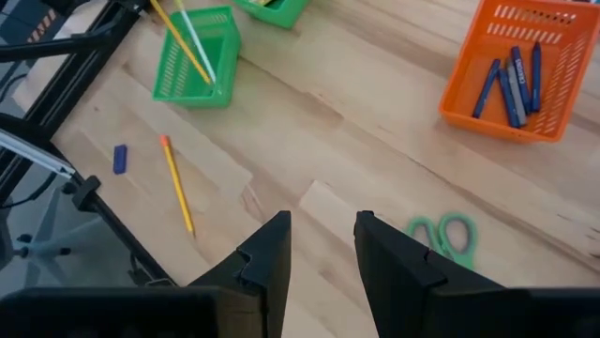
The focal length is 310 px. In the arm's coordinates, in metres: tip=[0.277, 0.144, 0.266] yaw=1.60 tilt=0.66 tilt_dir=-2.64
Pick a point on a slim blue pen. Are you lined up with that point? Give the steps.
Slim blue pen: pixel (480, 104)
Where the gripper would land if lowered vertically: (383, 234)
Gap right in the picture ≈ 0.122 m
Gap up in the picture ≈ 0.154 m
Picture right, in the arm's axes = (cos(yaw), sin(yaw)) = (cos(1.60), sin(1.60)) = (-0.029, 1.000)
Picture up, in the arm's axes = (-sin(yaw), cos(yaw)) = (-1.000, -0.029)
Move = gap right · picture right + gap up · picture up = 0.122 · (-0.029, 1.000) + 0.154 · (-1.000, -0.029) = (-0.158, 0.118) m
New position = tip + move = (0.277, 0.144) + (-0.158, 0.118) = (0.119, 0.262) m
Length of the move = √((-0.158)² + 0.118²) = 0.197 m
Lined up (within 0.02 m)? 0.197 ≥ 0.02, so no
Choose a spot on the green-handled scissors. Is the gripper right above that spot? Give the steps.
Green-handled scissors: pixel (441, 244)
Where the gripper would land if lowered vertically: (383, 234)
Gap right in the picture ≈ 0.063 m
Gap up in the picture ≈ -0.011 m
Picture right, in the arm's axes = (cos(yaw), sin(yaw)) = (cos(1.60), sin(1.60)) = (-0.029, 1.000)
Picture up, in the arm's axes = (-sin(yaw), cos(yaw)) = (-1.000, -0.029)
Move = gap right · picture right + gap up · picture up = 0.063 · (-0.029, 1.000) + (-0.011) · (-1.000, -0.029) = (0.009, 0.063) m
New position = tip + move = (0.277, 0.144) + (0.009, 0.063) = (0.286, 0.207) m
Length of the move = √(0.009² + 0.063²) = 0.064 m
Lined up (within 0.02 m)? 0.064 ≥ 0.02, so no
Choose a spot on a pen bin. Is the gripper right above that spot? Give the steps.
Pen bin: pixel (513, 23)
Where the gripper would land if lowered vertically: (383, 234)
Gap right in the picture ≈ 0.162 m
Gap up in the picture ≈ 0.243 m
Picture right, in the arm's axes = (cos(yaw), sin(yaw)) = (cos(1.60), sin(1.60)) = (-0.029, 1.000)
Picture up, in the arm's axes = (-sin(yaw), cos(yaw)) = (-1.000, -0.029)
Move = gap right · picture right + gap up · picture up = 0.162 · (-0.029, 1.000) + 0.243 · (-1.000, -0.029) = (-0.248, 0.155) m
New position = tip + move = (0.277, 0.144) + (-0.248, 0.155) = (0.029, 0.299) m
Length of the move = √((-0.248)² + 0.155²) = 0.292 m
Lined up (within 0.02 m)? 0.292 ≥ 0.02, so no
